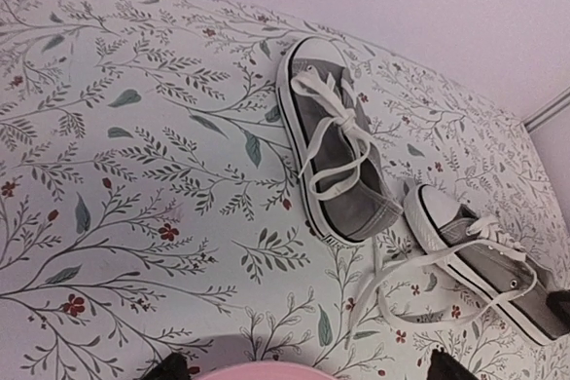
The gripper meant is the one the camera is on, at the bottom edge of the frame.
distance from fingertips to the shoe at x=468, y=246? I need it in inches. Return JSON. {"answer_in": 11.0}
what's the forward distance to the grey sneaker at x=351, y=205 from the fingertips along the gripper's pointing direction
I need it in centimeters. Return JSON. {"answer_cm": 18.4}
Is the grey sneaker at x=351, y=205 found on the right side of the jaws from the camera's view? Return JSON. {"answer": true}
